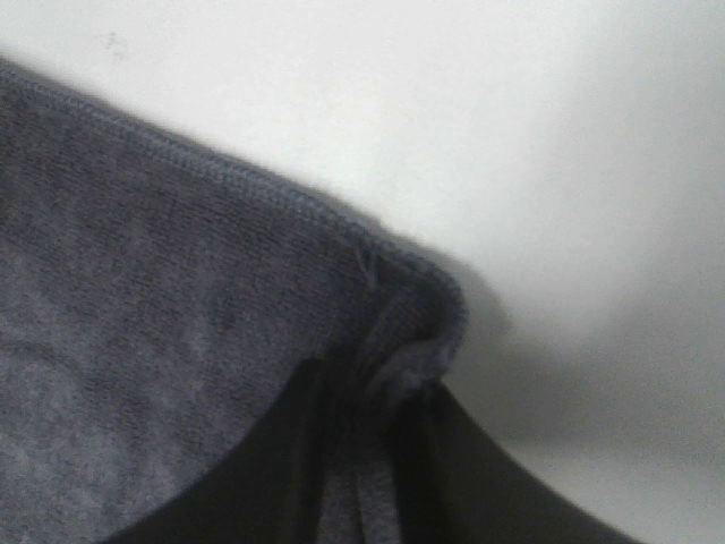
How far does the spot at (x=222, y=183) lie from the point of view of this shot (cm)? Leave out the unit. 13.0
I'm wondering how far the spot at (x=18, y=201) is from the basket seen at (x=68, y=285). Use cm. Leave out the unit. Can't see any basket
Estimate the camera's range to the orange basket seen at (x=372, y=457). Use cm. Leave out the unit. Not in view
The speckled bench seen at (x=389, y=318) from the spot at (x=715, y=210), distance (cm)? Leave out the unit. No speckled bench in this image
